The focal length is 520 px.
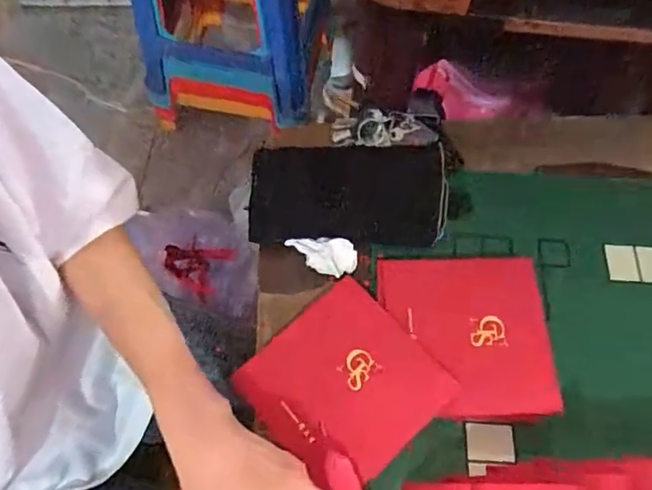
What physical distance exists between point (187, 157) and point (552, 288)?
3.095 feet

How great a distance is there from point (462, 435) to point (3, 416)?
1.134 ft

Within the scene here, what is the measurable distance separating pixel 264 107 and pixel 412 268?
0.713 m

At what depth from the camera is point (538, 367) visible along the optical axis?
1.421 feet

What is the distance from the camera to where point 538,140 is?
0.573 meters

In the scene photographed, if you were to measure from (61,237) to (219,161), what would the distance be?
87.7 cm

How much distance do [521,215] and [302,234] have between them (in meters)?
0.226

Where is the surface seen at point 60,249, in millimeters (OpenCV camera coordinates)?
(-200, 3, 393)

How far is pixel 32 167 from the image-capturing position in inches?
14.09

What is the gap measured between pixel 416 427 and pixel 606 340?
21.1 cm

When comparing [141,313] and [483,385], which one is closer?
[141,313]

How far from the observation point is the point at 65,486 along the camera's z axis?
0.462 meters

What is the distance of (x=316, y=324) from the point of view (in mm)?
475

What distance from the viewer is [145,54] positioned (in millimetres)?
1065

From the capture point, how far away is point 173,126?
3.834 feet

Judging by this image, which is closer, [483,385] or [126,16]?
[483,385]

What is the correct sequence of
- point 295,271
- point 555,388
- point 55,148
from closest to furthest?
point 55,148
point 555,388
point 295,271

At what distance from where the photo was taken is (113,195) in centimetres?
42.1

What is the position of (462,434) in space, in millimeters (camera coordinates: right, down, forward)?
(115, 160, 435)

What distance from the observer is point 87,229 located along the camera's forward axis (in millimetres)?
400

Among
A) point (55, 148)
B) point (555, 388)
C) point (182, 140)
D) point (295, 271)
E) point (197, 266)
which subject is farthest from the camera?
point (182, 140)

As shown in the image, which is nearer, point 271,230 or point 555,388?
point 555,388

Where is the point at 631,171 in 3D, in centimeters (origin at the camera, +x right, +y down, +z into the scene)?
(33.3, -8.0, 56.0)
